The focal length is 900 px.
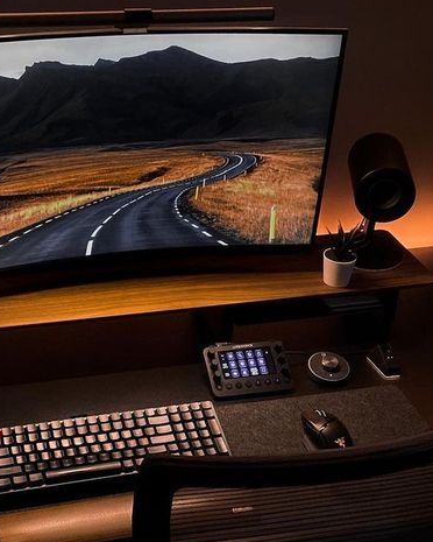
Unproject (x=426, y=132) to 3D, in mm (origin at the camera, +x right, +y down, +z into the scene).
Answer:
(499, -327, 2210)

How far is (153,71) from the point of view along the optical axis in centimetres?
170

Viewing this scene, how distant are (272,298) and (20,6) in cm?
77

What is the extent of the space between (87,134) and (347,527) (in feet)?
3.44

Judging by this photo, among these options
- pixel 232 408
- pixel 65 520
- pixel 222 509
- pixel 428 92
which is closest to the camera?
pixel 222 509

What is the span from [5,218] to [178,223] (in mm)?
359

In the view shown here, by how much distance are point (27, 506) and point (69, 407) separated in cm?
27

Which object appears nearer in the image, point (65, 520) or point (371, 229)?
point (65, 520)

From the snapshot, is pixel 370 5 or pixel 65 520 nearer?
pixel 65 520

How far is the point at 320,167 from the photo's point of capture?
1.89 meters

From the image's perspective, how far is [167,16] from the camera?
1.69 meters

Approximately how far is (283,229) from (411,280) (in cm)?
30

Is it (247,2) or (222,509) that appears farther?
(247,2)

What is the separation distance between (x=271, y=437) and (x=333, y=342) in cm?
37

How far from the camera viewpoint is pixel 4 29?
71.1 inches

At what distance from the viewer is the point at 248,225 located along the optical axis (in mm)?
1932

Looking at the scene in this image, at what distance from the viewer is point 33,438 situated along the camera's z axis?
154 centimetres

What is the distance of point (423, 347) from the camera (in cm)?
195

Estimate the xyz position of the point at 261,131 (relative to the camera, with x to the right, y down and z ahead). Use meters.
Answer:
(0.09, -0.27, 1.82)

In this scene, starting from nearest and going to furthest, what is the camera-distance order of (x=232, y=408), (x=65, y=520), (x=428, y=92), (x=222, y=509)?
(x=222, y=509), (x=65, y=520), (x=232, y=408), (x=428, y=92)

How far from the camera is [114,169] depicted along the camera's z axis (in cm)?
176

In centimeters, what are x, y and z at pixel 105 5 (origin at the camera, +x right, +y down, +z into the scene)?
(-22, -53, 184)

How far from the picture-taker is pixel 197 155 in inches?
70.9
